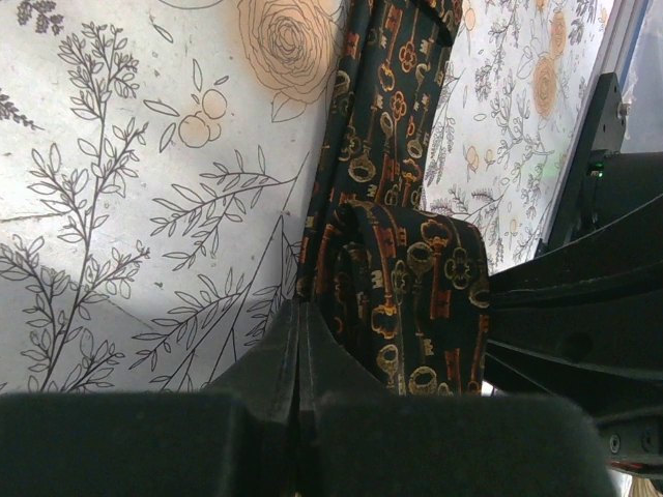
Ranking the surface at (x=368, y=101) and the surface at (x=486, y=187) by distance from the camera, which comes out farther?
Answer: The surface at (x=486, y=187).
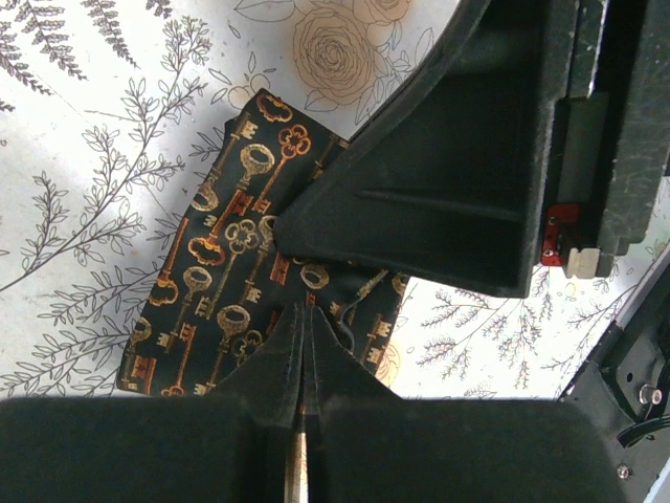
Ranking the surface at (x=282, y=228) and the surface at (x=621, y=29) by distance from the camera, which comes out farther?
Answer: The surface at (x=282, y=228).
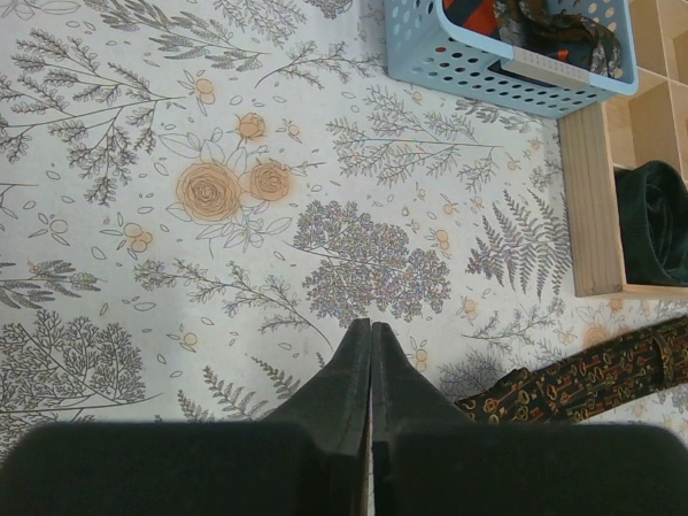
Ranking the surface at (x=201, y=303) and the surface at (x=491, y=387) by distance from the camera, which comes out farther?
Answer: The surface at (x=491, y=387).
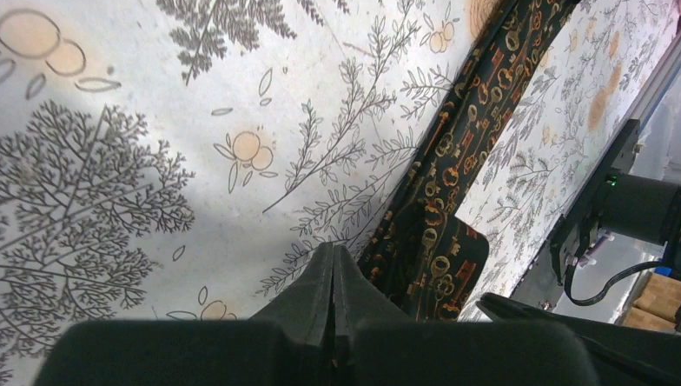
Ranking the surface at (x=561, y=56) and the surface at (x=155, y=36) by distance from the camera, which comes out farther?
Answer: The surface at (x=561, y=56).
